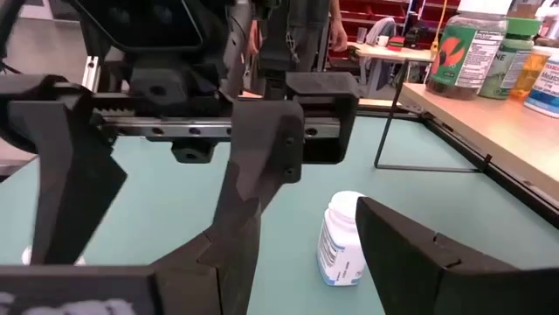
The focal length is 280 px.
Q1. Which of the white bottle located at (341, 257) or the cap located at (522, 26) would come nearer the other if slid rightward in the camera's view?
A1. the white bottle

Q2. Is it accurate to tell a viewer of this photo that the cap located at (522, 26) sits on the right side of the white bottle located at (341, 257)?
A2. yes

